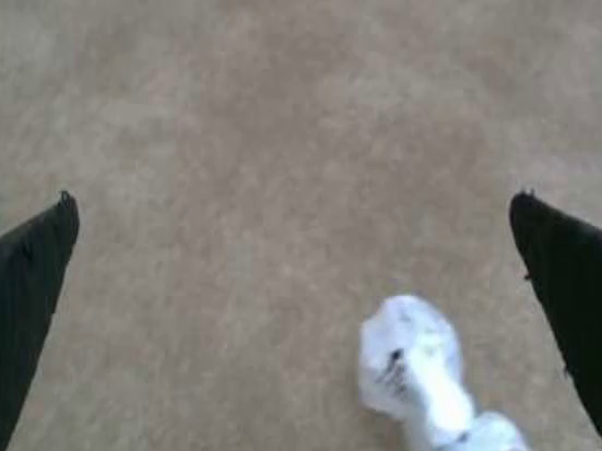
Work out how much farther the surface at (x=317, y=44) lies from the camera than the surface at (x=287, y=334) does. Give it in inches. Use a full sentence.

Measured from the camera, the surface at (x=317, y=44) sits behind the surface at (x=287, y=334) by 8.1 inches.

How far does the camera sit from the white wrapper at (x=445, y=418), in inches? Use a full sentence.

Along the camera's viewing axis, the white wrapper at (x=445, y=418) is 12.8 inches out.

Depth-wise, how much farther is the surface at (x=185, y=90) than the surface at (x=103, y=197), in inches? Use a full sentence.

The offset in depth of the surface at (x=185, y=90) relative to the surface at (x=103, y=197) is 3.5 inches.

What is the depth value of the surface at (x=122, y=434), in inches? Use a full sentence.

Measured from the camera, the surface at (x=122, y=434) is 13.3 inches away.

